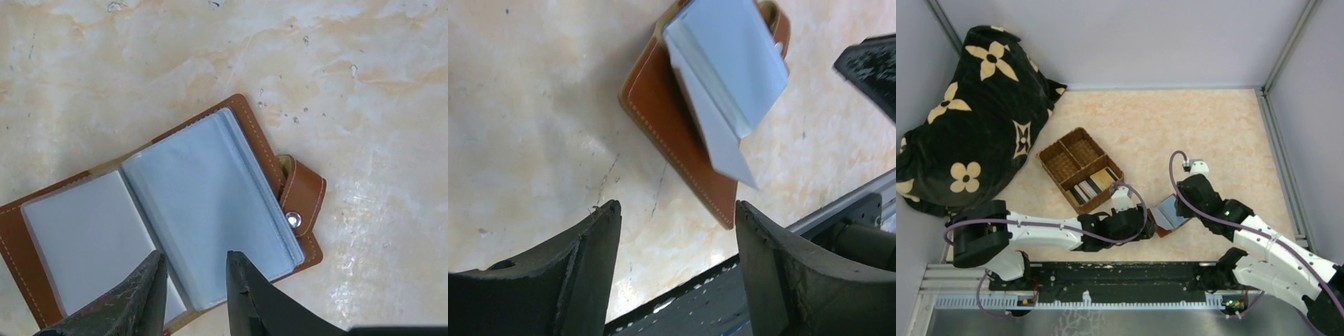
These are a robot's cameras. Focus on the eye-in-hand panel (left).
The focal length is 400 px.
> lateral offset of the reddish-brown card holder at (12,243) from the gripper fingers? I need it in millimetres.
left by 95
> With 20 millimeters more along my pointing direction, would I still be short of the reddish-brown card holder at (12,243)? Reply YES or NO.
YES
